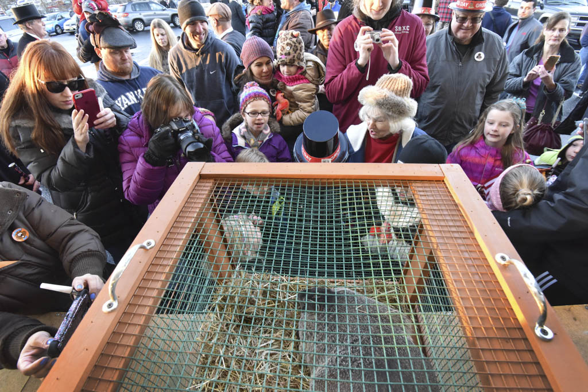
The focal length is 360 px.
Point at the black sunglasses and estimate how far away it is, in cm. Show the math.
Pixel: (62, 86)
Edge pixels: (45, 86), (84, 84)
Apparent span = sqrt((84 - 45)**2 + (86 - 84)**2) = 39 px
True span ~ 15.4 cm
Depth = focal length * true span / apparent span = 360 * 15.4 / 39 = 142.2 cm
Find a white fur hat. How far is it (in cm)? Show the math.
Pixel: (390, 96)
Edge pixels: (360, 90), (416, 101)
Apparent span = sqrt((416 - 360)**2 + (101 - 90)**2) = 57 px
True span ~ 25.1 cm
Depth = focal length * true span / apparent span = 360 * 25.1 / 57 = 158.5 cm
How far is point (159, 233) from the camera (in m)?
0.964
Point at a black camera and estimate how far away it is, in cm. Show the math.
Pixel: (188, 138)
Edge pixels: (170, 121), (206, 155)
Apparent span = sqrt((206 - 170)**2 + (155 - 121)**2) = 50 px
True span ~ 19.1 cm
Depth = focal length * true span / apparent span = 360 * 19.1 / 50 = 137.5 cm
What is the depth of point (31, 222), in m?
1.240
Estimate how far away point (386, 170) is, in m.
1.112
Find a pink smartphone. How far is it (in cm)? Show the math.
Pixel: (88, 104)
Edge pixels: (81, 91), (93, 125)
Apparent span = sqrt((93 - 81)**2 + (125 - 91)**2) = 36 px
True span ~ 14.4 cm
Depth = focal length * true span / apparent span = 360 * 14.4 / 36 = 144.0 cm
